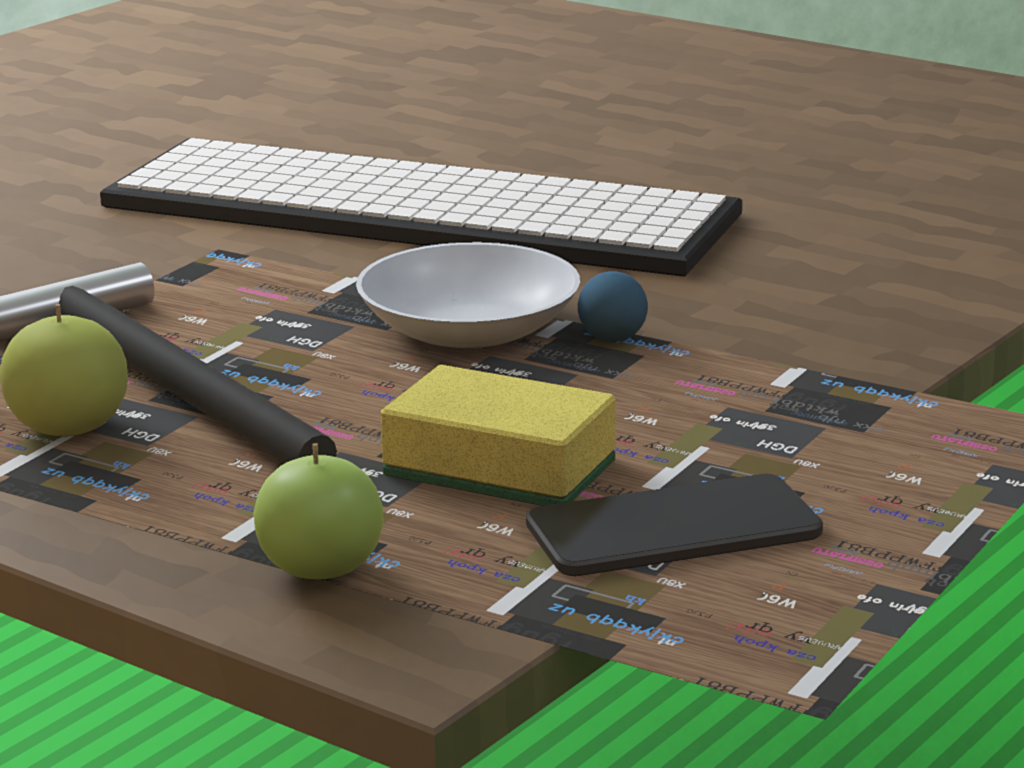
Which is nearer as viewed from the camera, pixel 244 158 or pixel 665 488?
pixel 665 488

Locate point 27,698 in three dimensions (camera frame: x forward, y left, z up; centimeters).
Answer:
(270.2, 53.3, -34.6)

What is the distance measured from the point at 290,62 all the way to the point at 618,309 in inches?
27.81

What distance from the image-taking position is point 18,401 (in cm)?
134.9

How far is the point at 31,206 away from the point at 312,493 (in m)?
0.642

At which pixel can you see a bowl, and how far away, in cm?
(468, 292), 155.5 cm

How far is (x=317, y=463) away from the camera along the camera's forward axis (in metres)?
1.198

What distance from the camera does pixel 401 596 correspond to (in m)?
1.196

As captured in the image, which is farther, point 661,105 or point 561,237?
point 661,105

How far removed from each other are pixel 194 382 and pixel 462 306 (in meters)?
0.217

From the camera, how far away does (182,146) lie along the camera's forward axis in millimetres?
1817

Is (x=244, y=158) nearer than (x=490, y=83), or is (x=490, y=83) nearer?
(x=244, y=158)

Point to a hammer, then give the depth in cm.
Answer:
(165, 358), 142.0 cm

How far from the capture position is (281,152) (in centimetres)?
180.0

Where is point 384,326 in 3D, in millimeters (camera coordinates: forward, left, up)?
(1524, 79, 36)

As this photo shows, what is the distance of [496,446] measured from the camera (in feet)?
4.213

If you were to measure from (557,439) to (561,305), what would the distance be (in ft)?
0.720

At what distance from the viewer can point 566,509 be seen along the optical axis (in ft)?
4.145

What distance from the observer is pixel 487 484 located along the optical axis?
129.7 centimetres
